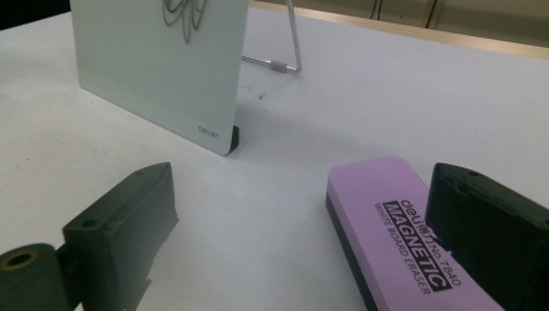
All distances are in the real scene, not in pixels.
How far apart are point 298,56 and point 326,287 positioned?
0.720 ft

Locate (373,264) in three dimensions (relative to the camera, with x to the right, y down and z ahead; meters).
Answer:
(0.044, 0.048, 0.123)

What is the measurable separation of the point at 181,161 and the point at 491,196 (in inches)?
7.55

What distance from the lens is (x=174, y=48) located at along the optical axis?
214mm

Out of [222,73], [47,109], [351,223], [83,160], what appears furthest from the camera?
[47,109]

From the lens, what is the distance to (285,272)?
0.492ft

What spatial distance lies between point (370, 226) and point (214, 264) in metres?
0.086

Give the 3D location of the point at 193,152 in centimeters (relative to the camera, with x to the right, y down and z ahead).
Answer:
(-6.3, -0.2, 22.2)

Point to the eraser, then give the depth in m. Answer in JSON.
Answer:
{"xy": [395, 240], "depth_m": 0.131}

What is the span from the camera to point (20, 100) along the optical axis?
0.290m

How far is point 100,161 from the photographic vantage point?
219 millimetres

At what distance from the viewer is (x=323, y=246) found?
160 mm

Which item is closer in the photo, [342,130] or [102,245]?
[102,245]

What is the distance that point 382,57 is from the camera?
0.336 meters

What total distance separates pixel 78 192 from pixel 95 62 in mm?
148

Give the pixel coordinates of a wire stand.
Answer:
[294, 46]

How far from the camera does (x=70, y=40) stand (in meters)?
0.410

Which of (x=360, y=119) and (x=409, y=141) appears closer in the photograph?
(x=409, y=141)

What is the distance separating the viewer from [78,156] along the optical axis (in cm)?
22.5
